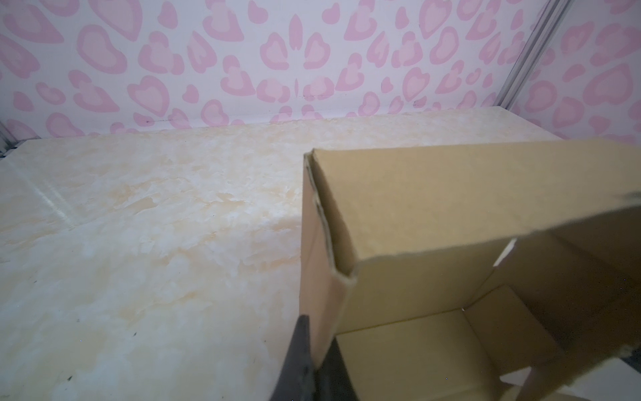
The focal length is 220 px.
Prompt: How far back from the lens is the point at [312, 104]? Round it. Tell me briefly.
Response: The z-distance from the camera to the point at [312, 104] is 0.55 meters.

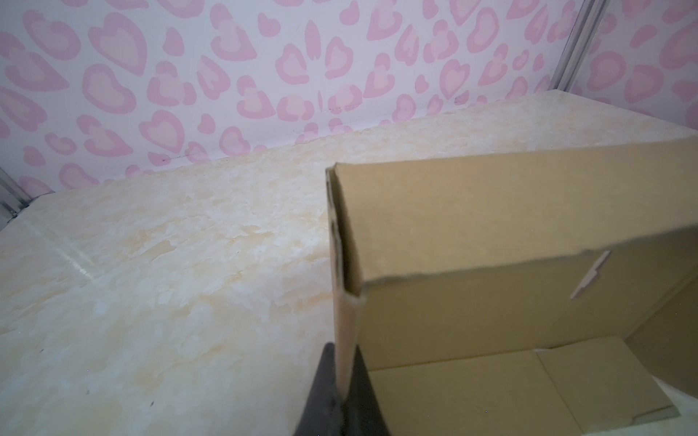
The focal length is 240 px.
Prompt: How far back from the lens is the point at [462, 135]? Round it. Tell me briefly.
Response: The z-distance from the camera to the point at [462, 135] is 0.46 meters.

